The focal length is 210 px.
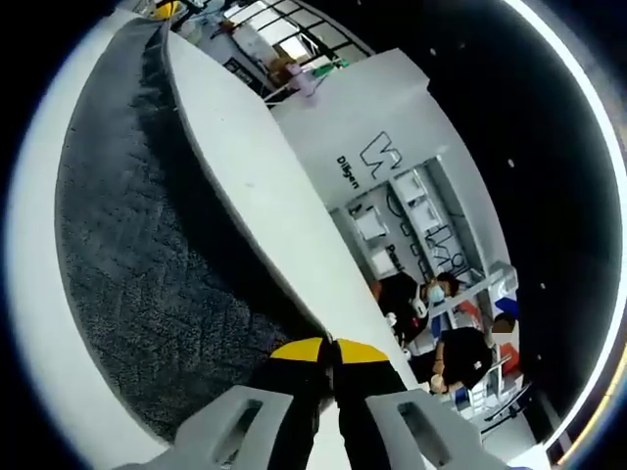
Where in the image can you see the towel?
(127, 245)

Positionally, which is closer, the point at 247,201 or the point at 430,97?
the point at 247,201

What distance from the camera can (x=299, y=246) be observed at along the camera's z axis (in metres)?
0.456

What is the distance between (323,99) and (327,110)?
171mm

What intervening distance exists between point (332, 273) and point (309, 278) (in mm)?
162

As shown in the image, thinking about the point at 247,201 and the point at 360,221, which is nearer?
the point at 247,201

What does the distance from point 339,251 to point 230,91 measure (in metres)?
0.722

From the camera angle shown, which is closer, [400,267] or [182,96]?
[182,96]

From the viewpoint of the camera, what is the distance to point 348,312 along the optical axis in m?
0.527

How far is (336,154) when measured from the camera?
96.82 inches

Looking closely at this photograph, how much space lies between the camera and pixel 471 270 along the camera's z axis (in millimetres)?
2268

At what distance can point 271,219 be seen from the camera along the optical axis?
0.393 m

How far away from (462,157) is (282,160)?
259.5cm

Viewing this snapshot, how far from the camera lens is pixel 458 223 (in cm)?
206.1

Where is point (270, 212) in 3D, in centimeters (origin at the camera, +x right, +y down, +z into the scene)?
(-10.9, -6.4, 40.4)

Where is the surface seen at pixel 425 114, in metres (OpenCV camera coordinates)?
(1.313, -1.709, 2.087)

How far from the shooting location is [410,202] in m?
1.974

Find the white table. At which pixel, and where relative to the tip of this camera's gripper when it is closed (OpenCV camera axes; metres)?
(265, 186), offset (-0.146, -0.185, 0.309)

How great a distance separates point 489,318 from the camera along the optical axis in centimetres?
198.3
